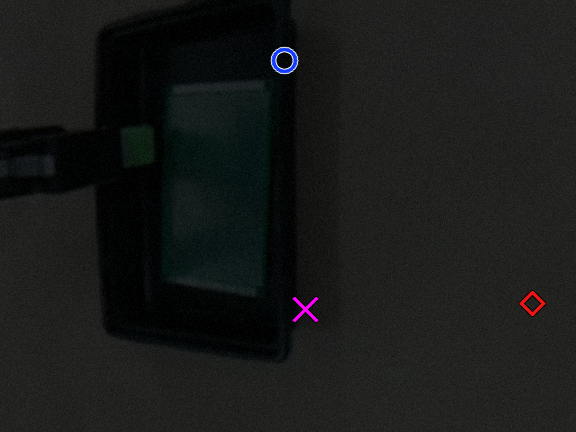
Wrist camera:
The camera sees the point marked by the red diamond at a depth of 29.7 cm.
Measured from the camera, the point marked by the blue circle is 33.4 cm away.
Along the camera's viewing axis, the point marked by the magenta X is 36.8 cm out.
